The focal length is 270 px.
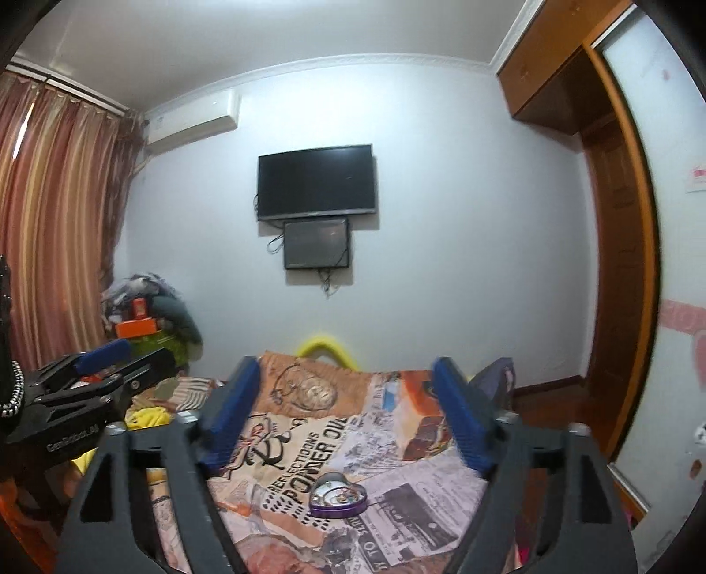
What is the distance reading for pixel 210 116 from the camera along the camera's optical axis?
4.838ft

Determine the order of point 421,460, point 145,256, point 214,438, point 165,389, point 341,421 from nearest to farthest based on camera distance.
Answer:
point 214,438 → point 421,460 → point 341,421 → point 165,389 → point 145,256

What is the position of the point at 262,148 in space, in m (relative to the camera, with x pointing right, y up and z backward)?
(-0.550, 0.969, -1.600)

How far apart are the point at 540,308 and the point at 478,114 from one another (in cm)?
141.7

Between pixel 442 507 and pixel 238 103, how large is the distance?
235.0 cm

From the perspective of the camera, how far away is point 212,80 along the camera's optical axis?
1.546 m

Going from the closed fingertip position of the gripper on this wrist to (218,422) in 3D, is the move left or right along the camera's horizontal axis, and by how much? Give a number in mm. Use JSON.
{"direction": "left", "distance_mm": 49}

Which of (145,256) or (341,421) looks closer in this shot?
(341,421)

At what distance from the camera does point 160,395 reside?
1.026 metres

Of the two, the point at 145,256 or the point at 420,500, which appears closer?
the point at 420,500

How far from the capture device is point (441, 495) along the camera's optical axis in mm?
358

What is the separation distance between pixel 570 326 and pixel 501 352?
0.666m

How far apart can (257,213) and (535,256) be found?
182.9 centimetres

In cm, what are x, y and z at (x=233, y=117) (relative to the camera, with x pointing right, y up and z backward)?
(-77.9, 122.7, -152.1)

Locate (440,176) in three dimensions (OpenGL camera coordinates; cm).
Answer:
(59.8, 71.5, -151.7)

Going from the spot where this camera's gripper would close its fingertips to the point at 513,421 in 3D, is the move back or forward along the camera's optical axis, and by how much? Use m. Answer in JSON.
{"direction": "back", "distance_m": 0.044}

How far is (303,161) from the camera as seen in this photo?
4.990 feet

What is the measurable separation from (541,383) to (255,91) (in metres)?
3.064

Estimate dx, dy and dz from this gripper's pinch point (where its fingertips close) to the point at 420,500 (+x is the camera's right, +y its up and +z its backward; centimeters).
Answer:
(13.0, -32.2, -22.7)

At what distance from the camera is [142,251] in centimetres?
175.0

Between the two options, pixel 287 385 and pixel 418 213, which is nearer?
pixel 287 385

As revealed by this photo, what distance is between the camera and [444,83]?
56.31 inches

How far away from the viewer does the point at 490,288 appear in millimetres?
1550

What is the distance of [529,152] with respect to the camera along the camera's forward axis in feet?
4.669

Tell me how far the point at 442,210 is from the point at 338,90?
1.096 meters

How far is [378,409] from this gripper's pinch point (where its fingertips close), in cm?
74.6

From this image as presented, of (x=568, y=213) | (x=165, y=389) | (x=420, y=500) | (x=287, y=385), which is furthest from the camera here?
(x=568, y=213)
